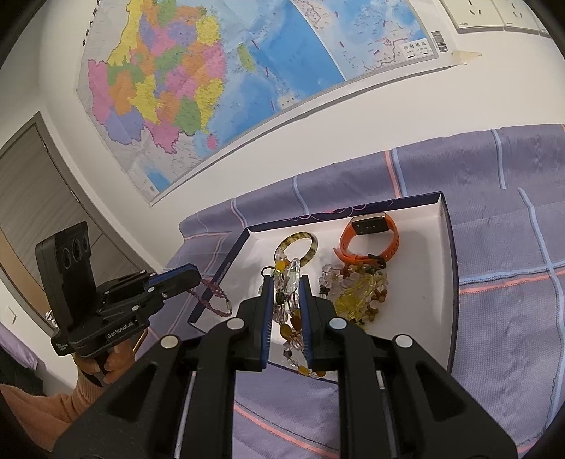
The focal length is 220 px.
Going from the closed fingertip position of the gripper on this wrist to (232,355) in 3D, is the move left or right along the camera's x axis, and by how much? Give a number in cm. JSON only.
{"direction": "left", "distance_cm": 1.9}

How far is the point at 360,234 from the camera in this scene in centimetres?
24.5

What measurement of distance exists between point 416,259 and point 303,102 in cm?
25.3

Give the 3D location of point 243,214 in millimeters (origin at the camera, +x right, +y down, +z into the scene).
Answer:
(-92, -28, 474)

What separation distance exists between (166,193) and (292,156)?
18.52 inches

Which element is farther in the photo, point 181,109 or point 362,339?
point 181,109

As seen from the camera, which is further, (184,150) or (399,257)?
(184,150)

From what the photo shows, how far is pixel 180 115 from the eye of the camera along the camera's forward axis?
0.369 meters

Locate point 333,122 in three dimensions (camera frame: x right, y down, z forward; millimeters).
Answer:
(71, -153, 283)

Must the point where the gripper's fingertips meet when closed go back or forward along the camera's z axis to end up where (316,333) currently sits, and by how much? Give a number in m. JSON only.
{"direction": "back", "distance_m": 0.054}

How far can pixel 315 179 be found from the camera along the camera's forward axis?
0.347m

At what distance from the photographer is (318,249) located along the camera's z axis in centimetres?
27.3

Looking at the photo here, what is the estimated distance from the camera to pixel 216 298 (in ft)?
0.975

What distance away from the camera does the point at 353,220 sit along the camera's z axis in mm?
238

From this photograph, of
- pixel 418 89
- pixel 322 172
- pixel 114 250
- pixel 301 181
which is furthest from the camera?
pixel 114 250

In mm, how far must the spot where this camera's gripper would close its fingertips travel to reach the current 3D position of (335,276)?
93

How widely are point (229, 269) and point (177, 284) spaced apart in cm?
15.3

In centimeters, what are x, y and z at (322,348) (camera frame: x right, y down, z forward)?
(1.4, 4.4, 6.9)

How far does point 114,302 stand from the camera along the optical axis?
0.169 meters

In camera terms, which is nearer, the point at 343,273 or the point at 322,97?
the point at 343,273

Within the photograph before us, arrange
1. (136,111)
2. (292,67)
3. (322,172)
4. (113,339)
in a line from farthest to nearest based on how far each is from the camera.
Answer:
(136,111)
(322,172)
(292,67)
(113,339)

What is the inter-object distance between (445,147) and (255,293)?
1.058ft

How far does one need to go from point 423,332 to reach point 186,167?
21.69 inches

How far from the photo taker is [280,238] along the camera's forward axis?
0.334 metres

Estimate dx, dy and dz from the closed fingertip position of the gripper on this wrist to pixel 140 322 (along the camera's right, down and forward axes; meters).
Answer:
(-0.116, 0.039, 0.003)

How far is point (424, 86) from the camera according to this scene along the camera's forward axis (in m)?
0.188

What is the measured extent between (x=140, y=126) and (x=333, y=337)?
0.619 m
